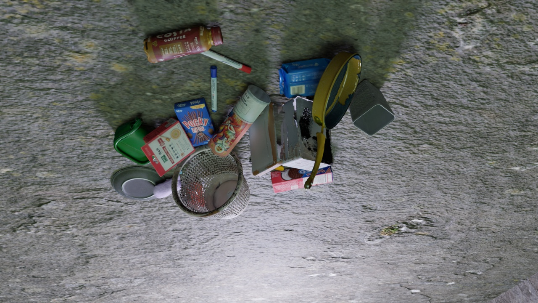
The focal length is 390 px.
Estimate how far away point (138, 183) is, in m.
1.264
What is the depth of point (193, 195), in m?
1.278
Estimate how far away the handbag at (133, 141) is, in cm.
109.5
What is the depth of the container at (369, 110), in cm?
105.6
